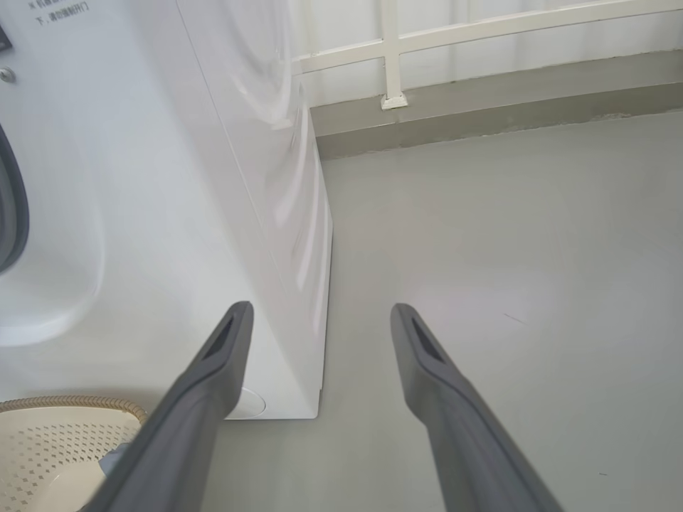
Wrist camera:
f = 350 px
<question>Distance of point column 638, row 441 from the lens, in centimetres? No need to be exact.</question>
<answer>About 37 centimeters</answer>
<question>Point column 477, row 430 is less than 5 centimeters from camera, true?</question>
<answer>No</answer>
<question>Which object lies further away from the lens, point column 220, row 133 or point column 11, row 470?</question>
<answer>Point column 11, row 470</answer>
<question>What's the range from the camera to point column 142, row 91, in centimetres? No need to be exact.</question>
<answer>About 17 centimeters</answer>
